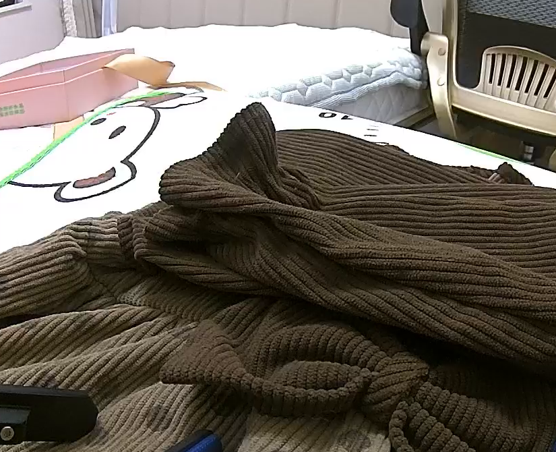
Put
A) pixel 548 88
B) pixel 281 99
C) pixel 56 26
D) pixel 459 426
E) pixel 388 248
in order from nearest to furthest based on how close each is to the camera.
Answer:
1. pixel 459 426
2. pixel 388 248
3. pixel 281 99
4. pixel 548 88
5. pixel 56 26

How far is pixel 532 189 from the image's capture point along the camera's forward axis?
0.212 meters

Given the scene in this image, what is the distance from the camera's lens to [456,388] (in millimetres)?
137

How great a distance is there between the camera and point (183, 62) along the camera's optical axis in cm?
93.8

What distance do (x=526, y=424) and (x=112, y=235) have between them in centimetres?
18.8

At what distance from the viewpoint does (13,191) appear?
1.270 ft

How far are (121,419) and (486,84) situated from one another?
1061 millimetres

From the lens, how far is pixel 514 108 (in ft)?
3.121

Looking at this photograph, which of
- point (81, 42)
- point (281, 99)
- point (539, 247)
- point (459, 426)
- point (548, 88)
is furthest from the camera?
point (81, 42)

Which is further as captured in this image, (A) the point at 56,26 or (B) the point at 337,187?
(A) the point at 56,26

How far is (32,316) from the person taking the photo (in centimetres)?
20.4

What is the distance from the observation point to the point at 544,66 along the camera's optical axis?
0.926 metres

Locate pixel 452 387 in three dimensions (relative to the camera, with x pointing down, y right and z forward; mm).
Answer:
(48, 51, 137)

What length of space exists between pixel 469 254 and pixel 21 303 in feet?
0.595

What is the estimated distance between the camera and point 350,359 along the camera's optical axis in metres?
0.147

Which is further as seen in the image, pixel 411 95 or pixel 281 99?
pixel 411 95

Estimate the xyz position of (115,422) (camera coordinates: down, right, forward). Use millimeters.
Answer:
(65, -60, 162)

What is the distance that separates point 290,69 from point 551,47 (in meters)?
0.566

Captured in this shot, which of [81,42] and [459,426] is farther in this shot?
[81,42]

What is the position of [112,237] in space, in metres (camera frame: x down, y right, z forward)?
(0.003, -0.077, 0.225)

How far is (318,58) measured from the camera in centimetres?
92.2

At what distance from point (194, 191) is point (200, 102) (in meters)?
0.314

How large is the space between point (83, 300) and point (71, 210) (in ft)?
0.486
